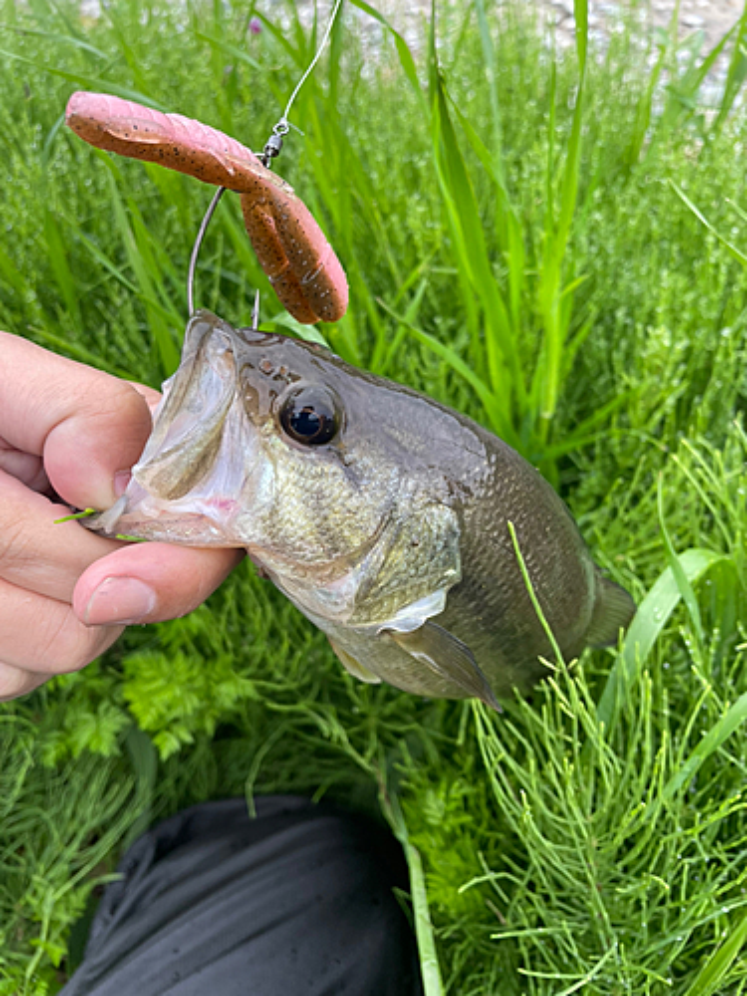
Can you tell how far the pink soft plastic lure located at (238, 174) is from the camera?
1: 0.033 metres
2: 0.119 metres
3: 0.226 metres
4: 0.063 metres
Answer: 3
